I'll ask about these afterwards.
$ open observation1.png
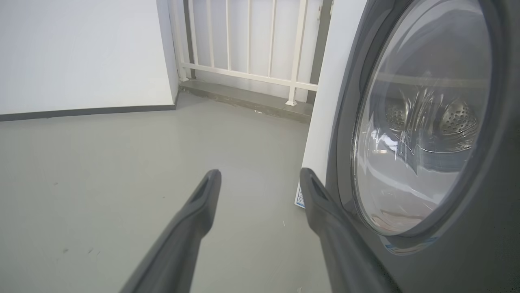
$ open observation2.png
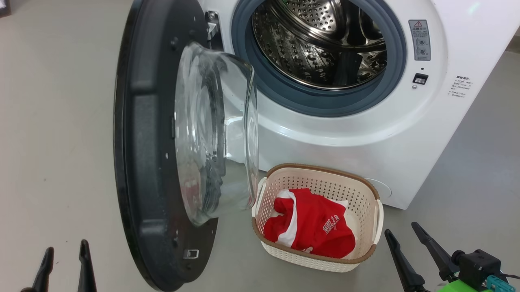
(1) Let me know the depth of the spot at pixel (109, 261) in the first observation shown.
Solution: 20.6 inches
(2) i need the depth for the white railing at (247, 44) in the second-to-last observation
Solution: 55.4 inches
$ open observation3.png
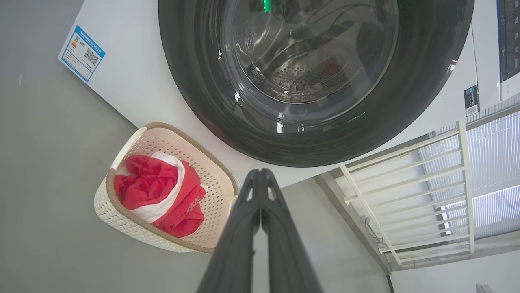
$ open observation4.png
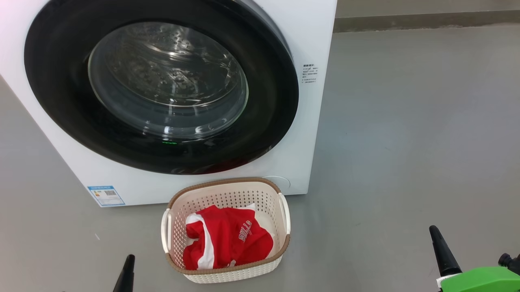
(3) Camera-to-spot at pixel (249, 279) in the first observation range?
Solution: 20.0 inches
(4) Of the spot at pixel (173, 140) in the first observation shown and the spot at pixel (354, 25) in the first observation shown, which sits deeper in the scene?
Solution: the spot at pixel (173, 140) in the first observation shown
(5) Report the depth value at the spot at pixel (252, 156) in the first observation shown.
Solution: 38.5 inches
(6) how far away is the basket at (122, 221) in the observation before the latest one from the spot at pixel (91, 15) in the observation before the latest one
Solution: 15.0 inches
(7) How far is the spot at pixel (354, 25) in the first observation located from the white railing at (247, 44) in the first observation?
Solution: 43.7 inches
